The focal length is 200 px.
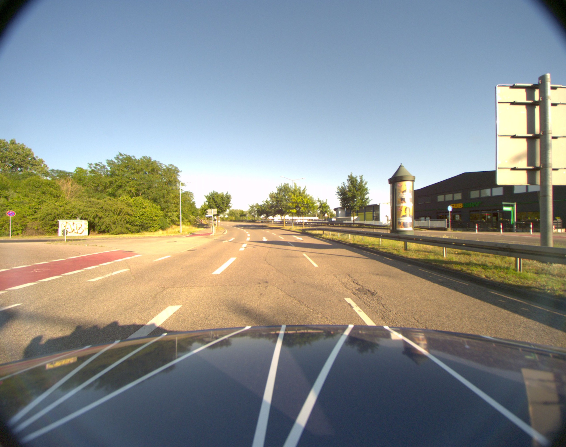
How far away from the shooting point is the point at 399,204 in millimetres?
14064

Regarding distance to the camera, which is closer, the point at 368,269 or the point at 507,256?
the point at 507,256

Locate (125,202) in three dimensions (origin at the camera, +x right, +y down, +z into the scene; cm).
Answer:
(-2266, -332, 2848)

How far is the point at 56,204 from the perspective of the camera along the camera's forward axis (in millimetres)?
27887

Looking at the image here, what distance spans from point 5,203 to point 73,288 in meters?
36.1

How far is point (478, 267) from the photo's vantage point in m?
5.95

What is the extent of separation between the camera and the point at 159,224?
114 feet

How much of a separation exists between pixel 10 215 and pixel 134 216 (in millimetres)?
11063

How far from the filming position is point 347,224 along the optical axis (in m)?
43.8

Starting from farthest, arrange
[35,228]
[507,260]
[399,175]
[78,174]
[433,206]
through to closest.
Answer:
[78,174] > [433,206] > [35,228] > [399,175] > [507,260]

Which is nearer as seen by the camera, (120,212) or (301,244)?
(301,244)

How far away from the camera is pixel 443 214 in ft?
106

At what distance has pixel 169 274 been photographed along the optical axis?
683 cm

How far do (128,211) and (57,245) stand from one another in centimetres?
1372

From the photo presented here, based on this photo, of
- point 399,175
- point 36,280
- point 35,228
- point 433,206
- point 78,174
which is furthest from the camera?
point 78,174

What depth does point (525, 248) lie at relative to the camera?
8.56 metres

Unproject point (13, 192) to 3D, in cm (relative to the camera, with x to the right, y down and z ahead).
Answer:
(-3903, -482, 2862)

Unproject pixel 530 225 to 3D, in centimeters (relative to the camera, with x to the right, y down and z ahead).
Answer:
(2637, 1, 2129)

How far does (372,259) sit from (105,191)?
169ft

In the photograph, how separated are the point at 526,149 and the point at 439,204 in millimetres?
32632

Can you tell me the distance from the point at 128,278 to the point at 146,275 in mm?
487

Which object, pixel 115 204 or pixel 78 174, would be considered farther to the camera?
pixel 78 174

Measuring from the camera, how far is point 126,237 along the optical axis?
25.2m
